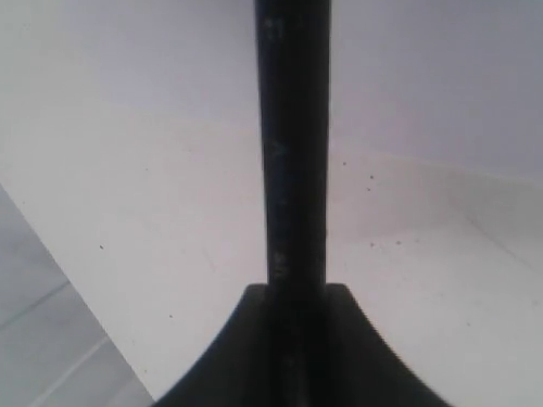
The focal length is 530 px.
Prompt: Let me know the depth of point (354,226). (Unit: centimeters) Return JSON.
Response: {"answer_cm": 14.8}

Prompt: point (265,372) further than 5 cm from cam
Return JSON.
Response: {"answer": true}

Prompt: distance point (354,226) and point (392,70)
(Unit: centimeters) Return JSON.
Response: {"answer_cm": 4.8}

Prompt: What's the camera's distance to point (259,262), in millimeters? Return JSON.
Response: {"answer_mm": 186}

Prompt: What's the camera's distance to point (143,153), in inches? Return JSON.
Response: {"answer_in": 7.7}

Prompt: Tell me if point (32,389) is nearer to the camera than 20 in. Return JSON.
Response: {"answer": true}

